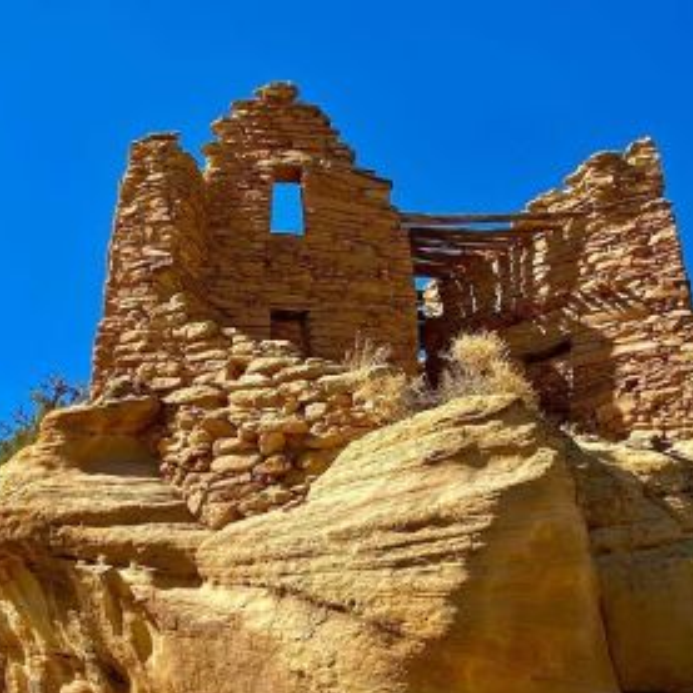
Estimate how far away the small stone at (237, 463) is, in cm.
846.1
